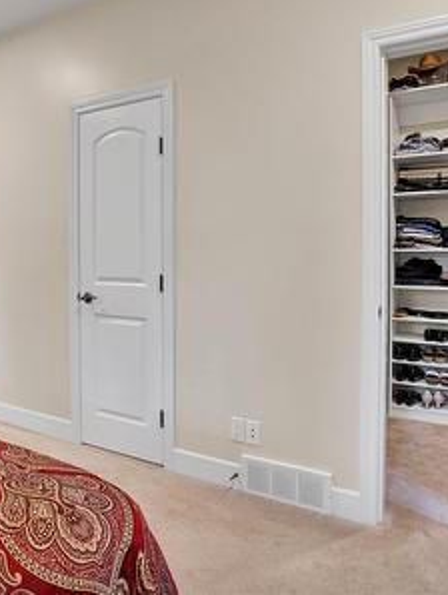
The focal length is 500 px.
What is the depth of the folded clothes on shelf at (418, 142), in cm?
354.1
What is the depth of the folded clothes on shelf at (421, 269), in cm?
361.9
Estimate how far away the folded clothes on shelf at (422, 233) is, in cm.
361.1
